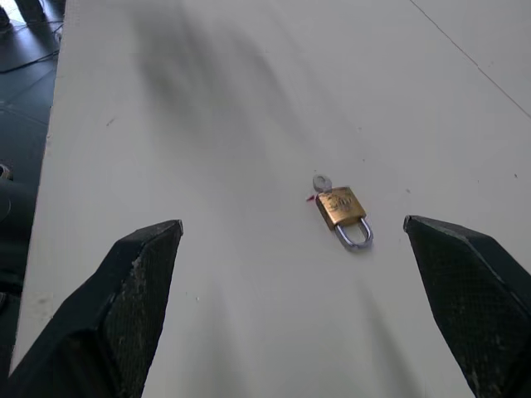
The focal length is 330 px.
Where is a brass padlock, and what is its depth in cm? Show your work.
Position in the image: (342, 211)
Opposite edges: (330, 189), (362, 248)
Size in the image = √((362 − 330)² + (248 − 189)²) = 67 px
Actual size ≈ 4.0 cm
Depth = focal length × actual size / size in the image = 330 × 4.0 / 67 = 19.7 cm
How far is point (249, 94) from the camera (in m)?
0.263
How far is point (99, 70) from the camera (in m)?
0.261
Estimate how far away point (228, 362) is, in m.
0.148
